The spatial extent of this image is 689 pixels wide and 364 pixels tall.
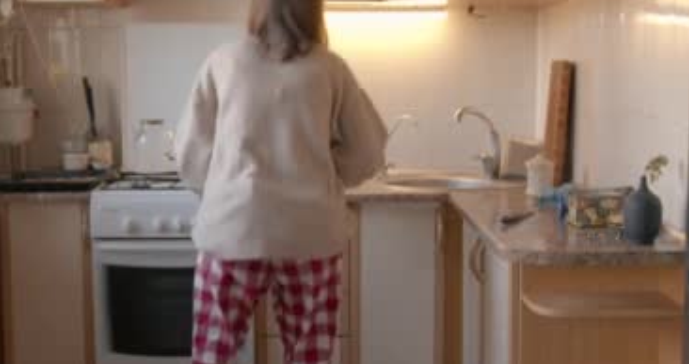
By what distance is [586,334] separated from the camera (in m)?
2.19

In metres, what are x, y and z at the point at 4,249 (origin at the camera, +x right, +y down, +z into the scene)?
(-1.08, 0.22, 3.11)

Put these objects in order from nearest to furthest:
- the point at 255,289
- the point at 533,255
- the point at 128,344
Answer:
the point at 533,255 < the point at 255,289 < the point at 128,344

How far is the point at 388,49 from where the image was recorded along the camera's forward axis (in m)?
3.61

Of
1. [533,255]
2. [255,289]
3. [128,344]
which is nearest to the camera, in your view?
[533,255]

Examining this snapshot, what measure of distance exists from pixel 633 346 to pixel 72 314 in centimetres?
175

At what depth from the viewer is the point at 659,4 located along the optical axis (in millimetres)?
2334

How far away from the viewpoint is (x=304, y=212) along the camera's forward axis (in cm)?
230

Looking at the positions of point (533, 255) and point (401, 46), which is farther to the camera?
point (401, 46)

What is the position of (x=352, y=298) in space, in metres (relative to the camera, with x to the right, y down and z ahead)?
(0.03, 0.37, 3.13)

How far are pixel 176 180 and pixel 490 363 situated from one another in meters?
1.33

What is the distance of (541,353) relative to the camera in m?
2.18

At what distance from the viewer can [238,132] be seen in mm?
2285

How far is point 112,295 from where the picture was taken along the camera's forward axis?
10.00 ft

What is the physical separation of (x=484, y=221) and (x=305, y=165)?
1.57ft

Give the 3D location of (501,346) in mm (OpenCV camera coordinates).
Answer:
(357, 372, 2283)

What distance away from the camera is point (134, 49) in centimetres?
343

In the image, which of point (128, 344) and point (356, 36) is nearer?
point (128, 344)

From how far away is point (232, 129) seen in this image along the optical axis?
7.54ft

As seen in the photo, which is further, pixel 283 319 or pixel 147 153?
pixel 147 153

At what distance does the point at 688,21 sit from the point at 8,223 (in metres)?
2.09

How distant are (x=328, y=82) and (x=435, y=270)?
0.98 meters

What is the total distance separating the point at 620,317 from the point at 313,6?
38.6 inches
